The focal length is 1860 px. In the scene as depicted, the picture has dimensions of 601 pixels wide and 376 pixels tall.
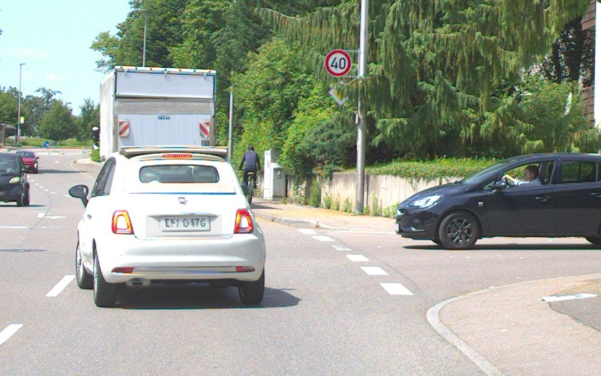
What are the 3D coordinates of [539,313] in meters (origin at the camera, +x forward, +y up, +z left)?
(16.45, -1.10, -2.12)

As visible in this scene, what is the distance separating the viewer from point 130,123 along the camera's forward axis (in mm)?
46394

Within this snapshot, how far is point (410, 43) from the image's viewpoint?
3910 centimetres

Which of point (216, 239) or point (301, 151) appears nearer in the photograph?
point (216, 239)

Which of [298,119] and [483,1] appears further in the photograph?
[298,119]

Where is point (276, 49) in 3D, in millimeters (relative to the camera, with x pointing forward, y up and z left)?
(56696, 4178, 738)

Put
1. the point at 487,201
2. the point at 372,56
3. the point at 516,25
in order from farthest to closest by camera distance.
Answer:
1. the point at 372,56
2. the point at 516,25
3. the point at 487,201

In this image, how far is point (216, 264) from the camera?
56.5ft

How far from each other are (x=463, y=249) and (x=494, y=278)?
635 cm

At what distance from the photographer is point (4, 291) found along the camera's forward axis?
19611 millimetres

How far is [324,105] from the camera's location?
52.1 meters

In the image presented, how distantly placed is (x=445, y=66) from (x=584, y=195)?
14.4 m

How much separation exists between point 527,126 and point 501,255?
14722 millimetres

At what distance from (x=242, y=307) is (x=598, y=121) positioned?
3101cm

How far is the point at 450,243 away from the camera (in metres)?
30.1

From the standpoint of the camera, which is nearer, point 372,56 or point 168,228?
point 168,228

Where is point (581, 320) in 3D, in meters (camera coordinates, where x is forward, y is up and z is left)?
(15.43, -1.10, -2.34)

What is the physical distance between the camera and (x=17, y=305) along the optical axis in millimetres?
17982

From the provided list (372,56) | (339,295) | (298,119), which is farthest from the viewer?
(298,119)

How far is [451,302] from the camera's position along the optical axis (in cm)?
1863

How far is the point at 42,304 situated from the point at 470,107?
2256 centimetres

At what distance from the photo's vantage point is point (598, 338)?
14122 millimetres

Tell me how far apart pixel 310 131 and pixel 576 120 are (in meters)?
10.3
